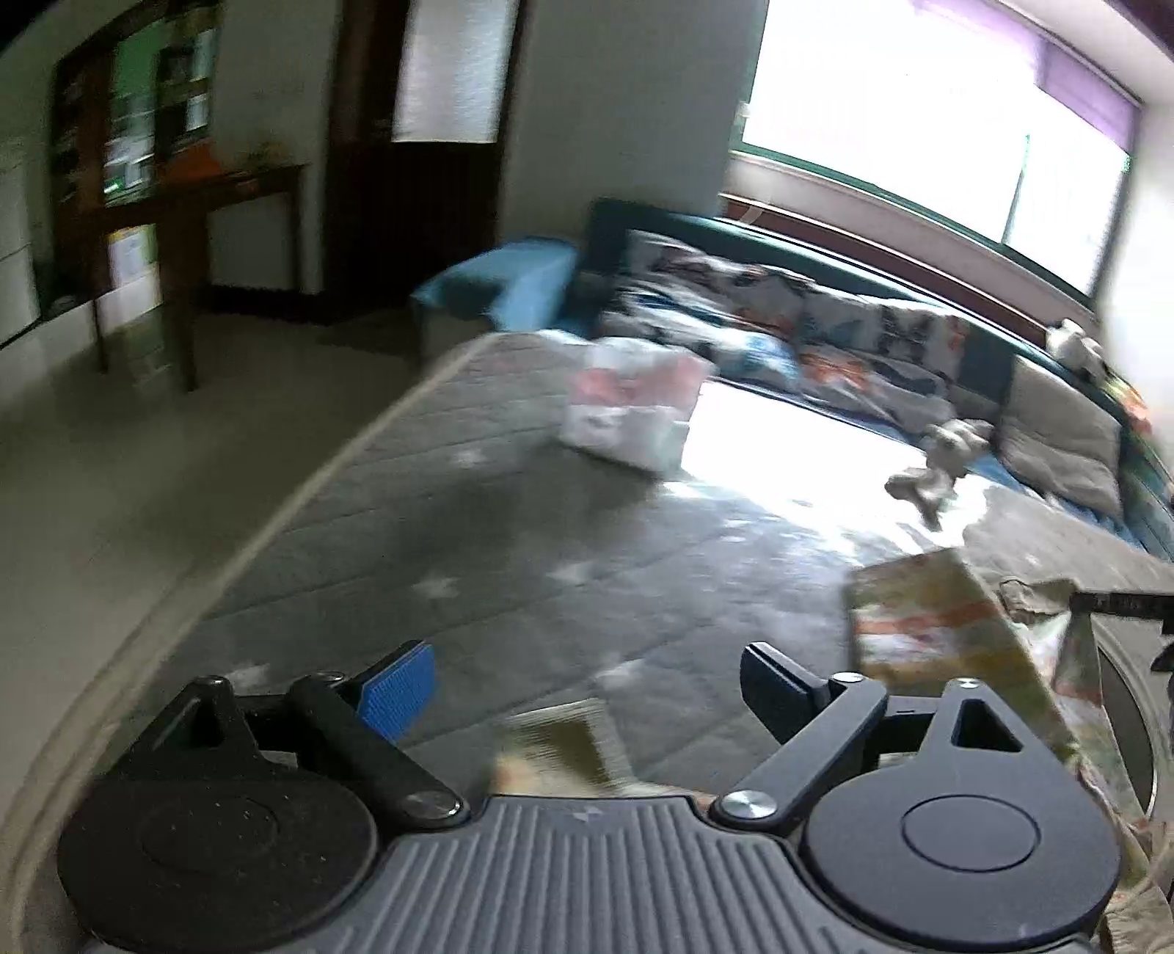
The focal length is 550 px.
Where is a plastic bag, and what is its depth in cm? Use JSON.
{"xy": [633, 395], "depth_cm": 37.9}
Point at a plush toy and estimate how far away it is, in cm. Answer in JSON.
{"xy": [955, 445], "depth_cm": 45.9}
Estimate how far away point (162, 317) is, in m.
2.143
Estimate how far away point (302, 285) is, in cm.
210.2
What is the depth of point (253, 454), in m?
1.419
